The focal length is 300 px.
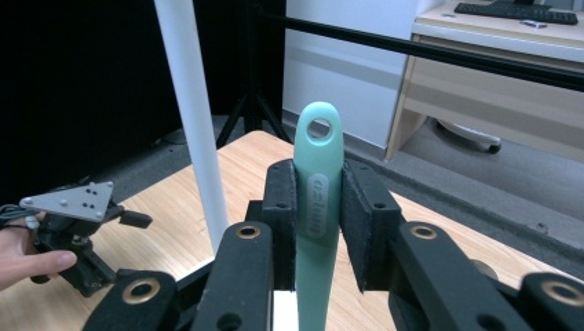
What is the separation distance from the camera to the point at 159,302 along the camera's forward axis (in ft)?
0.17

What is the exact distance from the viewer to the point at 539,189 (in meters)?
1.48

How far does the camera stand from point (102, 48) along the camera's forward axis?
1.18 meters

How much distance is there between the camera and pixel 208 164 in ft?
0.70

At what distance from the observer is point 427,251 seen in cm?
6.2

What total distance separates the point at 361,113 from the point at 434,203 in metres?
0.58

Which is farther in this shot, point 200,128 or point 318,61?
point 318,61

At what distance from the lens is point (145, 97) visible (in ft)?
4.63

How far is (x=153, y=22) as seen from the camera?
4.230 ft

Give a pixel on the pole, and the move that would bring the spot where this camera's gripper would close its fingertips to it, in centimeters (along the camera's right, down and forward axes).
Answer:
[192, 117], offset (-7.1, -3.6, 7.5)

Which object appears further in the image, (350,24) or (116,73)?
(350,24)

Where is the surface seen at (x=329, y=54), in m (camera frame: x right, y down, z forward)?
(0.199, -0.572, 1.547)

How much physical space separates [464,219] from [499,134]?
1.296ft

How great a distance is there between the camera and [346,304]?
0.40 m

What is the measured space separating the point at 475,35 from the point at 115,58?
4.683ft

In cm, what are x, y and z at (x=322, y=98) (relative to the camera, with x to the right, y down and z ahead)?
(18.0, -37.9, 170.8)

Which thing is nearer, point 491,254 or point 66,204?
point 66,204

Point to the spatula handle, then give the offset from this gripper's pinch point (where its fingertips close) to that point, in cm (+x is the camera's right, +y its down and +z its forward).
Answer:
(317, 186), offset (0.0, 0.1, -1.1)

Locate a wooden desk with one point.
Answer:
[482,76]

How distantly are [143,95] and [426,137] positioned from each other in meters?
1.61
